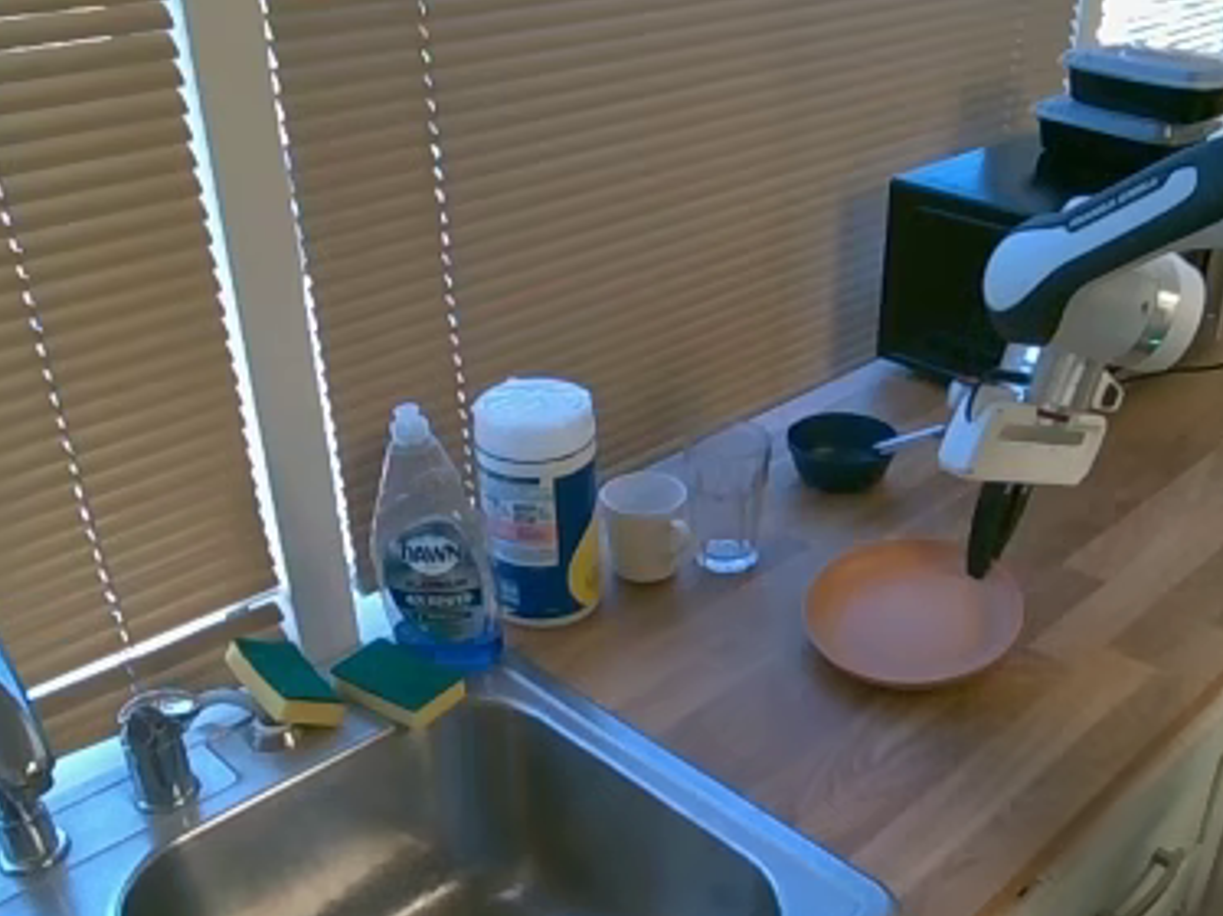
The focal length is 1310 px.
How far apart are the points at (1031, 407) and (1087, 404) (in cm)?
5.1
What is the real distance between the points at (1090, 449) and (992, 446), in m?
0.15
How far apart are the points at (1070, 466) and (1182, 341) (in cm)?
20.8
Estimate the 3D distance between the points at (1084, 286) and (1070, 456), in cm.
27.7
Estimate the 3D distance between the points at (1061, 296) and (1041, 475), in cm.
25.2
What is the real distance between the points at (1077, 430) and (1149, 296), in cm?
21.2
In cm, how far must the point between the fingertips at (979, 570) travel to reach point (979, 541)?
3.2
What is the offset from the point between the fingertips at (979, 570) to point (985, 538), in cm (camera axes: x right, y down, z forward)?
0.0, -3.0, -2.4
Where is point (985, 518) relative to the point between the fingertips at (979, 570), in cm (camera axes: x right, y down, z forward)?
-0.1, -4.8, -2.8
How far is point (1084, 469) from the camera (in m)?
1.23
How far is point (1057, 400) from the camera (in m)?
1.13
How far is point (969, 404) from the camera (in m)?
1.11
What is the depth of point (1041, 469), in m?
1.19
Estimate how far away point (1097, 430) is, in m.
1.21
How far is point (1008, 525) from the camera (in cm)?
120.4
